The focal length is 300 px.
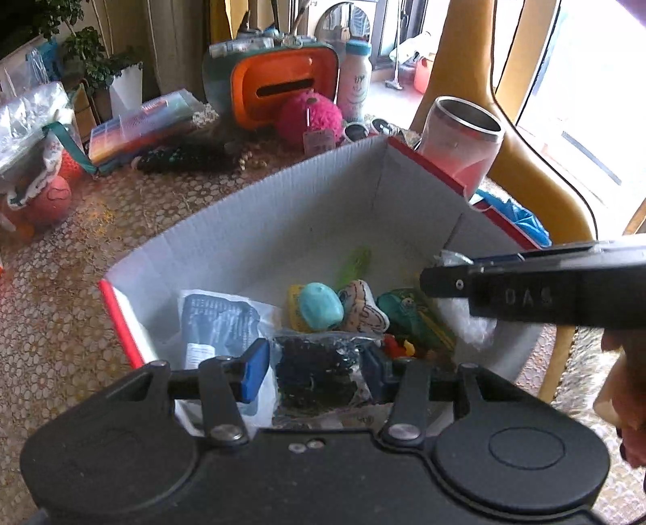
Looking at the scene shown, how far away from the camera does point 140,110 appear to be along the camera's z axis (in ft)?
1.343

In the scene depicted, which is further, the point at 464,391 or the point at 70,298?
the point at 70,298

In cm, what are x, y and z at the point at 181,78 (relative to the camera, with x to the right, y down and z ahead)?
(-71.1, -103.9, 121.7)

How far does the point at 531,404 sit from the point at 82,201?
0.534 m

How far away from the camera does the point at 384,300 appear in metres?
0.241

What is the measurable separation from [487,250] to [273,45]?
38.7 centimetres

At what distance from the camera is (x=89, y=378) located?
218 millimetres

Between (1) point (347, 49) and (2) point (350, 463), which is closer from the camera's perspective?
(2) point (350, 463)

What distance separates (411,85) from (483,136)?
2.290 meters

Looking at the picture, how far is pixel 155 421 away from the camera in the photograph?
58 mm

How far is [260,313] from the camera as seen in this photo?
0.231 meters

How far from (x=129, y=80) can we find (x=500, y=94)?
1617 mm

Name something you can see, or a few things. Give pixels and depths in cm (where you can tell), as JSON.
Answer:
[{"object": "flat blue-printed packet", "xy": [218, 323], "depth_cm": 20.2}, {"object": "lace-patterned tablecloth", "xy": [61, 307]}, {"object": "small white patterned plush", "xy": [363, 309], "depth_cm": 22.1}, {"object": "green packet", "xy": [412, 315], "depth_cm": 23.2}, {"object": "turquoise egg-shaped toy", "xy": [321, 307], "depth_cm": 22.0}, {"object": "white corrugated cardboard box", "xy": [283, 226], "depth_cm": 26.5}]

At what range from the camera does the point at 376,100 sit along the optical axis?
5.875ft

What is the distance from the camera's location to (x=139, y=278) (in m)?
0.184

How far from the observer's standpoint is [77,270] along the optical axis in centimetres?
28.5

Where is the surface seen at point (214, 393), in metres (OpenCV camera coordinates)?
(-0.028, 0.032, 0.075)

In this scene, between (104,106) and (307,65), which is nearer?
(307,65)
